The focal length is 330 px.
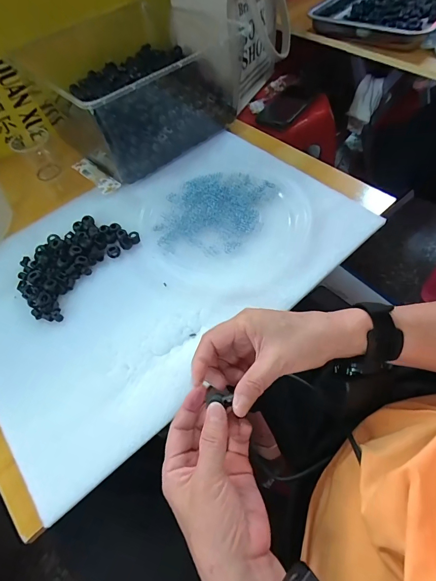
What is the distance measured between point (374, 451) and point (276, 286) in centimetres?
21.4

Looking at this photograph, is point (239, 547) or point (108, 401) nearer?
point (239, 547)

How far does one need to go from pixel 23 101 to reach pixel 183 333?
22.77 inches

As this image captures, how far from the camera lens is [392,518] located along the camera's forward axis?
9.53 inches

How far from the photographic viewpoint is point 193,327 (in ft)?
1.35

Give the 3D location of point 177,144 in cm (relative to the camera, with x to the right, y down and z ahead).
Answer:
(-7.0, -25.3, 56.5)

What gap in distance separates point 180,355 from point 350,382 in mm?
190

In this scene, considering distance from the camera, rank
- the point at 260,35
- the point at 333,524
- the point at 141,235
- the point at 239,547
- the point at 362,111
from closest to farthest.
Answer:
the point at 239,547, the point at 333,524, the point at 141,235, the point at 260,35, the point at 362,111

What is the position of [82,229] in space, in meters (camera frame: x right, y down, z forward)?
(-0.205, -0.093, 0.497)

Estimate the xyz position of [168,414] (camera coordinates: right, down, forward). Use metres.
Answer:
(-0.053, 0.133, 0.352)

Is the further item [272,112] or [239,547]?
[272,112]

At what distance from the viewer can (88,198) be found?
536mm

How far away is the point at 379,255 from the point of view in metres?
1.03

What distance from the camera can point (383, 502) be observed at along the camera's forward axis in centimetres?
25.2

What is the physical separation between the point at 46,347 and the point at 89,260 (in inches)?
5.14

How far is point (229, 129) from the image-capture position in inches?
25.32

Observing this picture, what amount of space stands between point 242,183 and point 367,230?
0.21 metres

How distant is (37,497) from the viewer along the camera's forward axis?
309mm

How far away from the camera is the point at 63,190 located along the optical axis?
2.179 feet

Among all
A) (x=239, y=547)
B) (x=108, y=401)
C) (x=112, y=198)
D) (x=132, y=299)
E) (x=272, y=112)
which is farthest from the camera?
(x=272, y=112)

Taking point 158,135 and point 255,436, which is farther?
point 158,135

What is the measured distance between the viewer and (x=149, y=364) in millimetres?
386

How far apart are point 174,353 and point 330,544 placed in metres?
0.24
